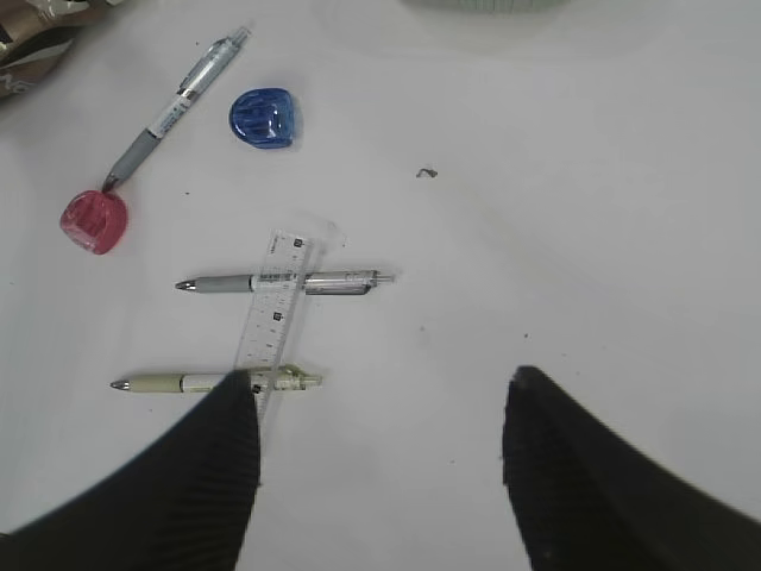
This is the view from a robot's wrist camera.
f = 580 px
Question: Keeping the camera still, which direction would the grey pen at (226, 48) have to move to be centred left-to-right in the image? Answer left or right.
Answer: Right.

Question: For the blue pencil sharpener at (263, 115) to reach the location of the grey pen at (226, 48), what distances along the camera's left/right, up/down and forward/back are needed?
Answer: Left by 1.1 inches, up by 1.9 inches and forward by 0.6 inches.

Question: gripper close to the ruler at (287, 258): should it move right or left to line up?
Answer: Left.

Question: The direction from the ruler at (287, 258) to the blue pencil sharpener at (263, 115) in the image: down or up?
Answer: Up.

